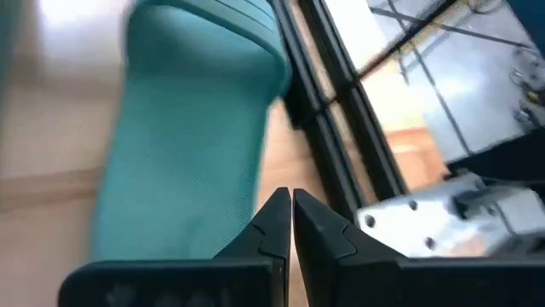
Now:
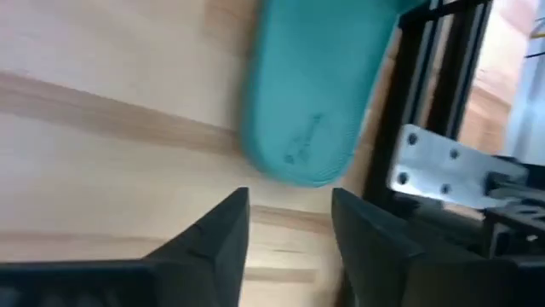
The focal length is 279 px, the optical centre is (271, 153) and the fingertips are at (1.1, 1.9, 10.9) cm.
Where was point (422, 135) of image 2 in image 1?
[377, 211]
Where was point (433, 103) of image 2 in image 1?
[366, 169]
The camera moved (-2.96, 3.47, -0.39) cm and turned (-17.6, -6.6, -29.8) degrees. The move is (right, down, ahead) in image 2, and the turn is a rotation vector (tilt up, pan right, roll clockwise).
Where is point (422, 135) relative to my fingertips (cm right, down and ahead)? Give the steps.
In image 1: (377, 211)
Lens distortion: small
Without the rotation = (377, 211) rotated by (17.6, 6.6, 29.8) degrees = (387, 182)
Shift in y = 182 - 135 = 47 px
Pixels from centre = 182 - 153 = 29 px
Depth = (focal length × move down - pixels from centre × move ahead) / shift = (279 × 3.47 - 29 × (-0.39)) / 47 = (968.13 - (-11.31)) / 47 = 979.44 / 47 = 20.8 cm
Right of the camera = (x - centre x) × depth / focal length = (422 - 271) × 20.8 / 279 = 11.3 cm
Down from the camera = (y - centre y) × depth / focal length = (135 - 153) × 20.8 / 279 = -1.3 cm
From the fingertips = (right, down, depth) - fingertips = (11.3, -1.3, 20.8) - (1.1, 1.9, 10.9) = (10.2, -3.2, 9.9) cm
Would the fingertips close on that exact spot? no
